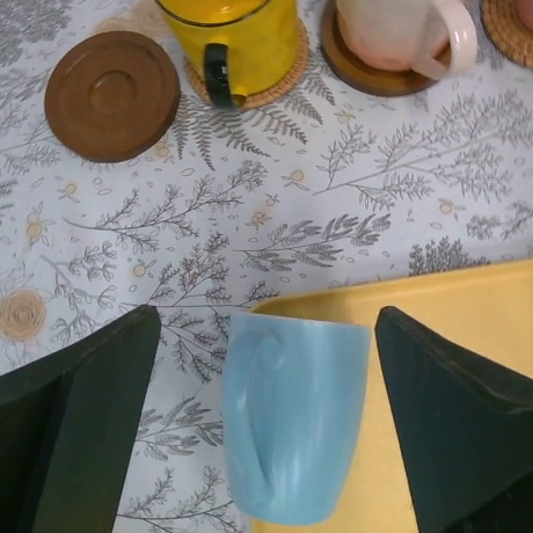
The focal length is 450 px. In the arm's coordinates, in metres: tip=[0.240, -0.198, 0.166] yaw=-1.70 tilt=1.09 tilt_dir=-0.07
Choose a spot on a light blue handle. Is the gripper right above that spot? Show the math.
Light blue handle: pixel (245, 348)
Spot straight below the gripper: (284, 330)
Error right in the image ≈ -0.020 m
Error up in the image ≈ -0.009 m
Image right, in the arm's axes = (cos(yaw), sin(yaw)) = (cos(-1.70), sin(-1.70)) = (-0.129, -0.992)
Image up, in the arm's axes = (-sin(yaw), cos(yaw)) = (0.992, -0.129)
Move = error right × image right + error up × image up = -0.020 × (-0.129, -0.992) + (-0.009) × (0.992, -0.129) = (-0.006, 0.021) m
Goal = tip + move = (0.240, -0.198) + (-0.006, 0.021) = (0.234, -0.177) m
Distance to move = √((-0.006)² + 0.021²) = 0.022 m
Lined up (within 0.02 m)? 0.022 ≥ 0.02, so no
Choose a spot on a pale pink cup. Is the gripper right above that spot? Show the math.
Pale pink cup: pixel (396, 20)
Spot straight below the gripper: (284, 330)
Error right in the image ≈ 0.067 m
Error up in the image ≈ 0.184 m
Image right, in the arm's axes = (cos(yaw), sin(yaw)) = (cos(-1.70), sin(-1.70)) = (-0.129, -0.992)
Image up, in the arm's axes = (-sin(yaw), cos(yaw)) = (0.992, -0.129)
Move = error right × image right + error up × image up = 0.067 × (-0.129, -0.992) + 0.184 × (0.992, -0.129) = (0.174, -0.090) m
Goal = tip + move = (0.240, -0.198) + (0.174, -0.090) = (0.414, -0.288) m
Distance to move = √(0.174² + (-0.090)²) = 0.196 m
Lined up (within 0.02 m)? 0.196 ≥ 0.02, so no
